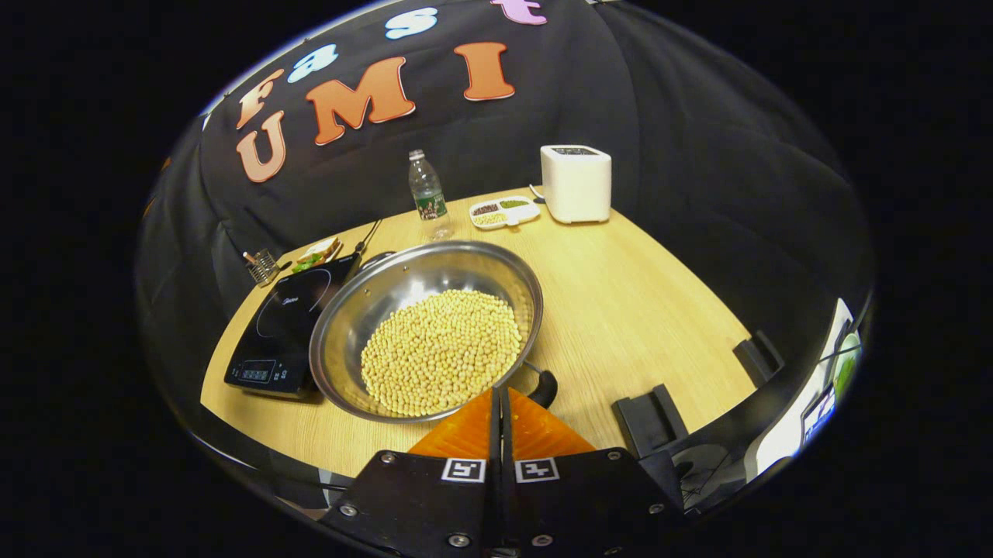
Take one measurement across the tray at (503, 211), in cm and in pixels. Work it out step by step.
Real size ≈ 15.9 cm
Edges: (470, 218), (538, 206)
Size in the image = √((538 − 470)² + (218 − 206)²) = 69 px
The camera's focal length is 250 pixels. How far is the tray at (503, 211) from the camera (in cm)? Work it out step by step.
Depth = focal length × real size ÷ size in the image = 250 × 15.9 ÷ 69 = 57.6 cm
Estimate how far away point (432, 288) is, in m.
0.333
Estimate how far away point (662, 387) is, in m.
0.176
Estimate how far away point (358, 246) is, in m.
0.535
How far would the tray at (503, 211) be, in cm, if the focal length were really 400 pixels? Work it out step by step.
Depth = focal length × real size ÷ size in the image = 400 × 15.9 ÷ 69 = 92.2 cm
